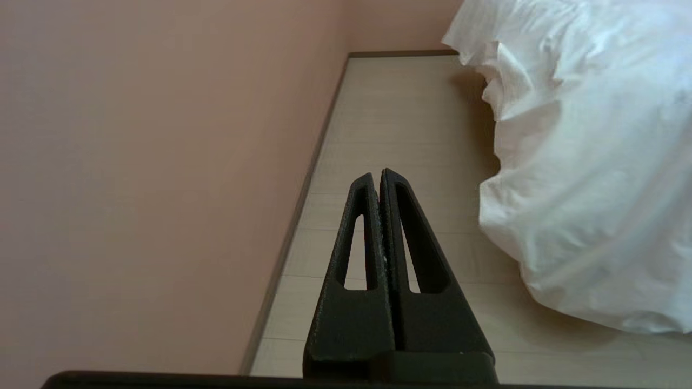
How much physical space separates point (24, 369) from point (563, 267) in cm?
77.0

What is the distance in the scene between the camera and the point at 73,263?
34.7 centimetres

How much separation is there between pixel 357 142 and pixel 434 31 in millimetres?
1492

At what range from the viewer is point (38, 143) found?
0.311 metres

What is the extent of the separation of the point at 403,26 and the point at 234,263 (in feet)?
7.886

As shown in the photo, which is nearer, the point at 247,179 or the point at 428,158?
the point at 247,179

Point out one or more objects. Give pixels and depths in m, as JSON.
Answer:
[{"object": "pink wall", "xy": [162, 162], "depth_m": 0.487}]

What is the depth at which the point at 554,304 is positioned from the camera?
0.704m

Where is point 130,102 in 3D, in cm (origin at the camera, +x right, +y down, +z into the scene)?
(-26.2, -11.5, 42.2)

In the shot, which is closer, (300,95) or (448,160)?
(300,95)

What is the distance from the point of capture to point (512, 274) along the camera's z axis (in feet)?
3.092

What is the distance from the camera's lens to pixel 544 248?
647mm

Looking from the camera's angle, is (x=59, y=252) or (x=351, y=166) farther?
(x=351, y=166)

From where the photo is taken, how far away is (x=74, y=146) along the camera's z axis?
1.137ft

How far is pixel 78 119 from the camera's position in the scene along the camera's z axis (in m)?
0.350

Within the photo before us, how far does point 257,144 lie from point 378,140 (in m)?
0.865

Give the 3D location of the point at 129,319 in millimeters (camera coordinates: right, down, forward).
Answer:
(-266, 150, 426)

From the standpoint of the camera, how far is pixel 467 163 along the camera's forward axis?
55.75 inches
